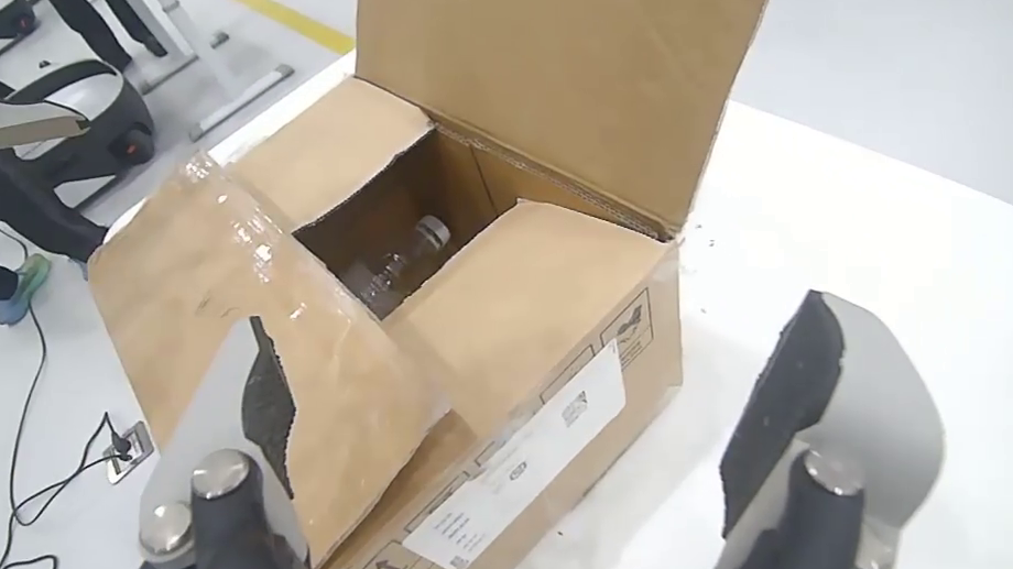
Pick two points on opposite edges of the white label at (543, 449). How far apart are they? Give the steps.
Actual size ≈ 12.6 cm
Endpoints: (429, 560), (621, 374)
Apparent size = sqrt((621 - 429)^2 + (560 - 374)^2) = 267 px
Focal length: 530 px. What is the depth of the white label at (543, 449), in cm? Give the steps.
Depth = focal length * actual size / apparent size = 530 * 12.6 / 267 = 25.0 cm
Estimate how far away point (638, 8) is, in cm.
23.5
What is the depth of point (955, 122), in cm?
119.4
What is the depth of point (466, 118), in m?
0.337
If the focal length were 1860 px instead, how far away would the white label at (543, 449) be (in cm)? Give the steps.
Depth = focal length * actual size / apparent size = 1860 * 12.6 / 267 = 87.8 cm
